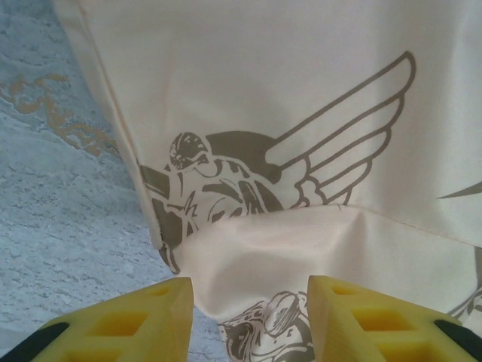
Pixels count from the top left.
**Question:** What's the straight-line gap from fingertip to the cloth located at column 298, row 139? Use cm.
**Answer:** About 6.0 cm

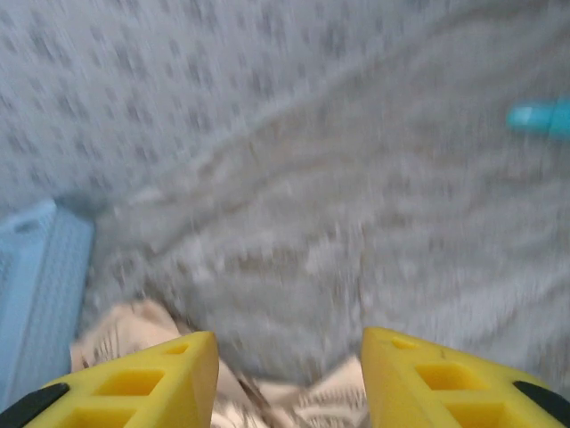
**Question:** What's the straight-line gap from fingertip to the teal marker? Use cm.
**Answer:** About 33.5 cm

